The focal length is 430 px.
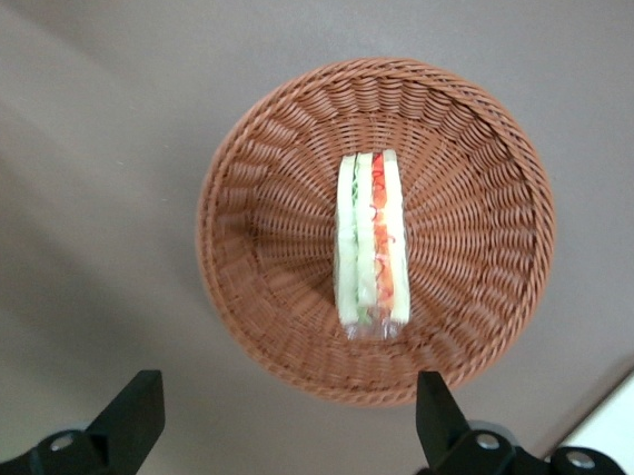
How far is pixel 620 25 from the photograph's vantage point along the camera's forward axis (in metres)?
0.356

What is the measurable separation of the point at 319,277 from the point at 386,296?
120mm

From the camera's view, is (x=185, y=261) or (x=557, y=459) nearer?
(x=557, y=459)

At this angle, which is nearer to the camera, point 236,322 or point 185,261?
point 236,322

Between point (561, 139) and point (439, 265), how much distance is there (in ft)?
0.506

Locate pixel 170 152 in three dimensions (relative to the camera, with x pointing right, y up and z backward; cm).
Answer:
(-13.6, 7.9, -40.4)

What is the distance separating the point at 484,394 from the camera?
43.2 centimetres

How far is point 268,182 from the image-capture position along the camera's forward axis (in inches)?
15.69

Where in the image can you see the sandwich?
(375, 244)

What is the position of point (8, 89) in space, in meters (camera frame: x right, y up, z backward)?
(-0.284, 0.136, -0.401)

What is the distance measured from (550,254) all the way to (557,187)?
3.13 inches

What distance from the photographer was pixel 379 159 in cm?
35.8

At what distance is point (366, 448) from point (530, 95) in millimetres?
382

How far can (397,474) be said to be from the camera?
1.498 ft

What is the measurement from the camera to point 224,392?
450 millimetres

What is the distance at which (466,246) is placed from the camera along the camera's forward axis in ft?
1.280

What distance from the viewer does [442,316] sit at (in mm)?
405

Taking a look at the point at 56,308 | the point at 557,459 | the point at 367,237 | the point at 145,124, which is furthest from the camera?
the point at 56,308
